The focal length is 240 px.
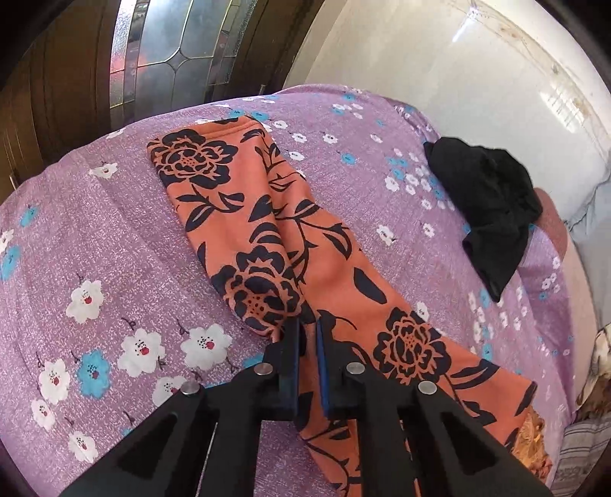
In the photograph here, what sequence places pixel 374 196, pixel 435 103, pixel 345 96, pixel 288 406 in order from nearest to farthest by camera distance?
pixel 288 406 → pixel 374 196 → pixel 345 96 → pixel 435 103

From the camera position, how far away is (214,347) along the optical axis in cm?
10.8

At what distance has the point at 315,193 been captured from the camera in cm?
20.4

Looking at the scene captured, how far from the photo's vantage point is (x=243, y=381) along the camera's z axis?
0.07m

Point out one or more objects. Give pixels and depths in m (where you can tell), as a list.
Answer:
- crumpled black garment (493, 207): 0.257 m
- pale wall (439, 77)
- orange flowered sleeve (244, 214): 0.138 m

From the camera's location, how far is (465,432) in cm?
4.3

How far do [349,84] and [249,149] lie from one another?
0.72 metres

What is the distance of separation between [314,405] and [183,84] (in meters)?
0.70

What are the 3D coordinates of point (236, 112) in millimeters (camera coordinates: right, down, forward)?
(-81, -180, 231)

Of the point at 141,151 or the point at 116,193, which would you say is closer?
the point at 116,193

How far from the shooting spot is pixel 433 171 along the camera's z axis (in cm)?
33.1

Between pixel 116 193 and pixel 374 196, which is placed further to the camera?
pixel 374 196

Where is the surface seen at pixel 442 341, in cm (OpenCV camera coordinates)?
(11.0, 6.3, 15.7)

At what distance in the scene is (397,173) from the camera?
0.946 feet

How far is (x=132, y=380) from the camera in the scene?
3.12 inches

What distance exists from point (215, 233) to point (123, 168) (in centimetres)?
11.0

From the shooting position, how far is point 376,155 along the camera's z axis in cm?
29.1

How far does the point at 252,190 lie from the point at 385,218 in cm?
14.3
